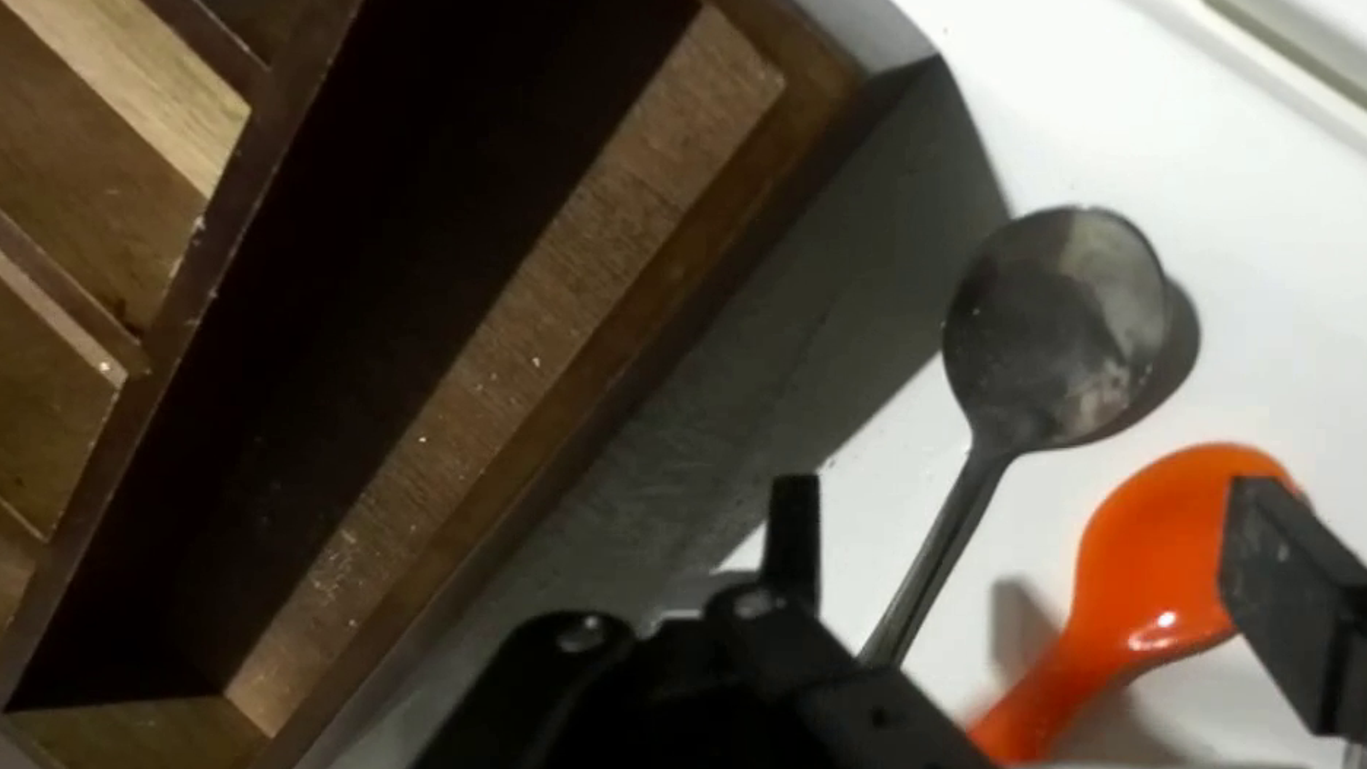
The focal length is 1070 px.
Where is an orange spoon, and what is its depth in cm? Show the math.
Pixel: (1162, 555)
Edge pixels: (1073, 573), (1207, 650)
Apparent span = sqrt((1207 - 1073)^2 + (650 - 573)^2) = 155 px
True span: about 2.9 cm
Distance = focal length * true span / apparent span = 1070 * 2.9 / 155 = 20.0 cm
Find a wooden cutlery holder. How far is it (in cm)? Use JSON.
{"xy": [563, 294], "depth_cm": 23.0}
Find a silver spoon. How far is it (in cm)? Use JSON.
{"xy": [1052, 329], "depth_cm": 20.1}
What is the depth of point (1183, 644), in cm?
21.0
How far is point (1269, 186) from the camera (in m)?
0.184
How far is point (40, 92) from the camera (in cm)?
23.7
